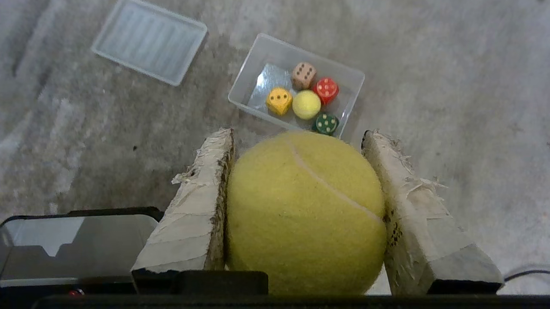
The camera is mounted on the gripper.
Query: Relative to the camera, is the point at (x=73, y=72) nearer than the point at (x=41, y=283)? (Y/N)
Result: N.
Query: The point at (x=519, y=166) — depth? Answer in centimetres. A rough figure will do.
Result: 64 centimetres.
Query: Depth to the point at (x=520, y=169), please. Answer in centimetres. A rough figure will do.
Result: 64 centimetres.
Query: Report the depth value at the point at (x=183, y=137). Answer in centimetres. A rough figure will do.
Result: 68 centimetres.
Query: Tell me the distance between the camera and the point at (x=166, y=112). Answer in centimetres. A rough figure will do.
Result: 70 centimetres.
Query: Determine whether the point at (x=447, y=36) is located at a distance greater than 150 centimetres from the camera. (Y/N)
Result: N.
